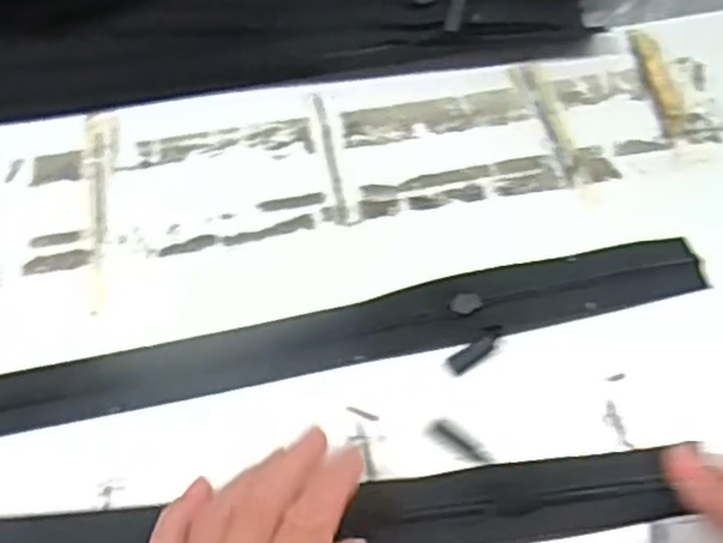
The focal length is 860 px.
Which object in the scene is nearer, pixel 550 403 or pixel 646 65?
pixel 550 403

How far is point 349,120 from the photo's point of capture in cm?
47.6

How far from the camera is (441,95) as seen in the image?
1.598 ft

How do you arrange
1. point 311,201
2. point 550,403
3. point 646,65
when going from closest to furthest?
point 550,403, point 311,201, point 646,65

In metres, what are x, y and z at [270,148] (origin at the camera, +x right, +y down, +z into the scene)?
(-0.050, -0.067, 0.470)

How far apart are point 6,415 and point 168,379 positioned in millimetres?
74

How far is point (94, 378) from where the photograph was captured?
402mm

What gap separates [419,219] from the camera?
1.465 feet

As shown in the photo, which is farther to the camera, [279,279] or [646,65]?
[646,65]

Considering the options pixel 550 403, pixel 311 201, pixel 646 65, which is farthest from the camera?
pixel 646 65

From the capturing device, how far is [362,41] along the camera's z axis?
0.502 m

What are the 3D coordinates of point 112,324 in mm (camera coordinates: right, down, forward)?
(-120, 25, 413)

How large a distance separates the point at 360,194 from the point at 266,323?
0.088 m

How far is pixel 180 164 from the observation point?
1.520ft

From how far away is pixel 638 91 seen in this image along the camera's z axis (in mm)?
490

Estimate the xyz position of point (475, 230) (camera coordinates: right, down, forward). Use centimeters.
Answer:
(5.8, -2.1, 44.1)

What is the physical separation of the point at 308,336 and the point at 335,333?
13 millimetres

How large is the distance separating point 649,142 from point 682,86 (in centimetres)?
4.6

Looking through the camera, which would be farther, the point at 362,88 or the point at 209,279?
the point at 362,88

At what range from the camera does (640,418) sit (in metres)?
0.394

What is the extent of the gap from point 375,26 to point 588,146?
141mm

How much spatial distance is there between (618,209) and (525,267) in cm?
6.6

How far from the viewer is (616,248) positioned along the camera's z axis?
438 millimetres
